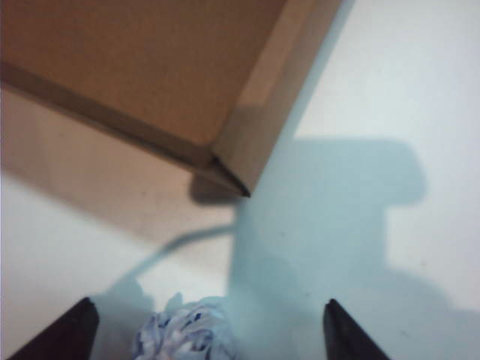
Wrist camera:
### Determine the left-right offset of the box near <226, 160> from the fingertips. Measure in centimeters. Number only. Use signs: + is right.
0.6

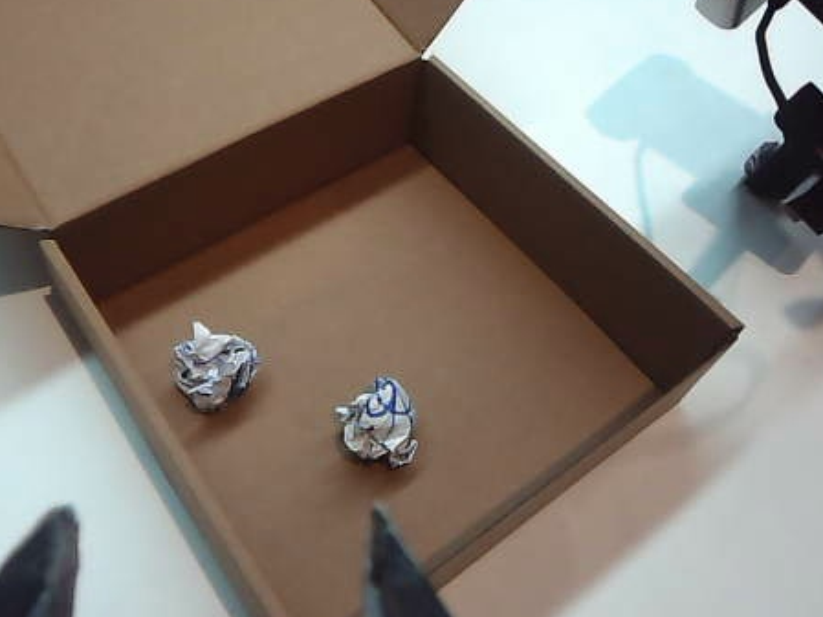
### Determine the left-right offset of the paper box near <561, 244> from the fingertips. Measure in centimeters. Number only. Positive means right.
12.5

